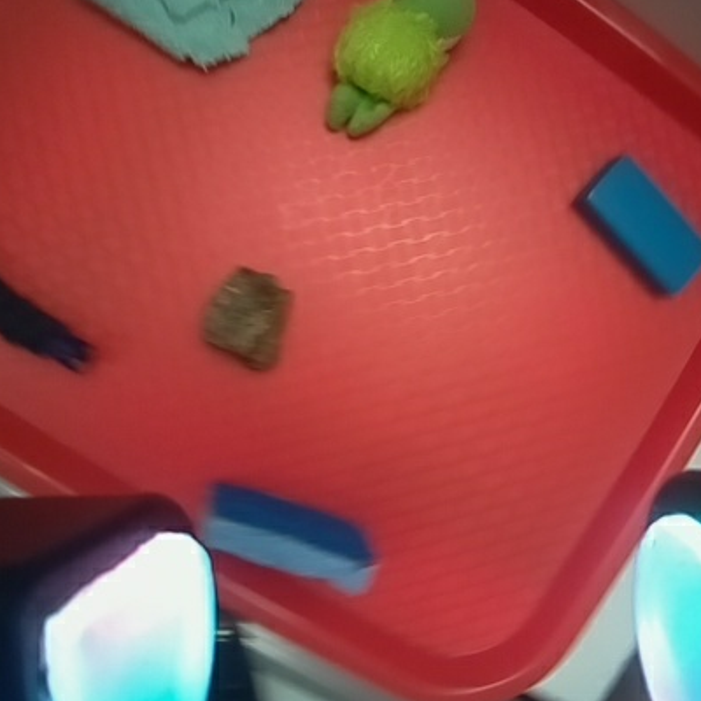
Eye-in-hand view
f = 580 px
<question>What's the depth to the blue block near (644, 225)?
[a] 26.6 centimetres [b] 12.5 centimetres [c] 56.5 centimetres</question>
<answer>a</answer>
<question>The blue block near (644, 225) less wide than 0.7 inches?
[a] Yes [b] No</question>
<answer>b</answer>
